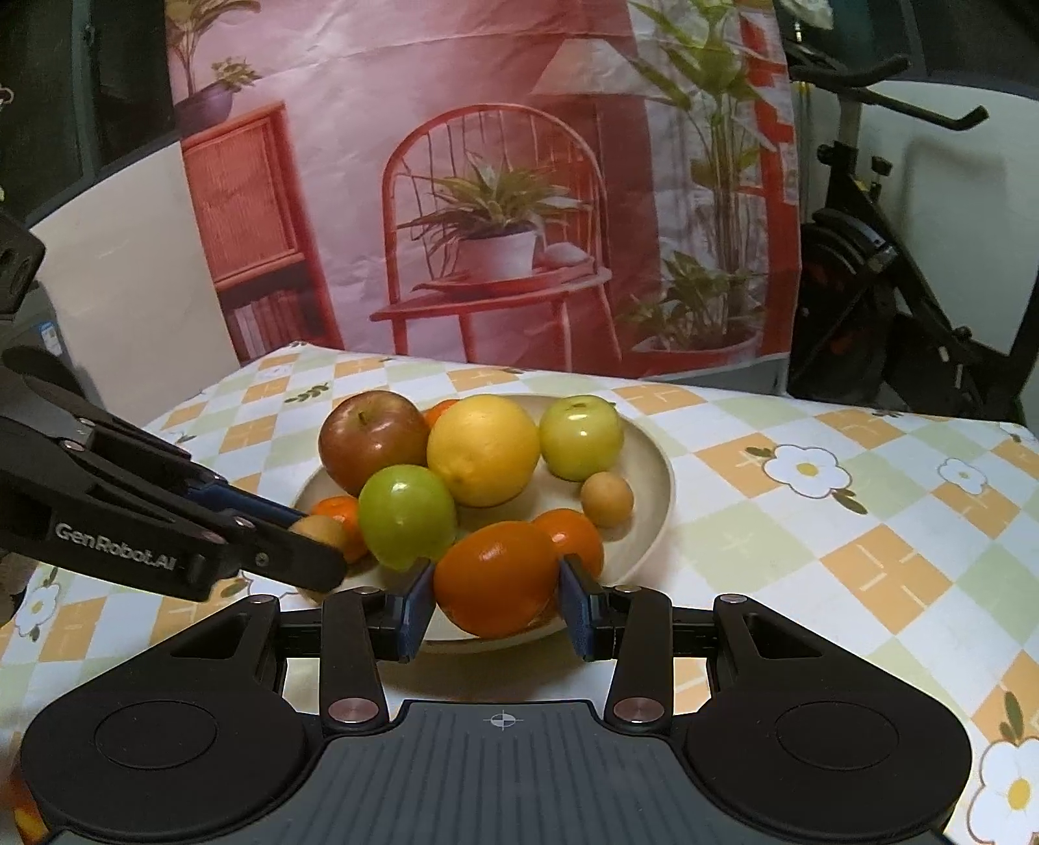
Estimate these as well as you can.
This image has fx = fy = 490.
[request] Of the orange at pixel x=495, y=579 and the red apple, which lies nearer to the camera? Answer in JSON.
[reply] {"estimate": "orange"}
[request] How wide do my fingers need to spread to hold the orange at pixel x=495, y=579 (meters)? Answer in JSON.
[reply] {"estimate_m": 0.037}
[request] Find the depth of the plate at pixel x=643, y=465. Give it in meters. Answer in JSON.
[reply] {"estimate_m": 0.246}
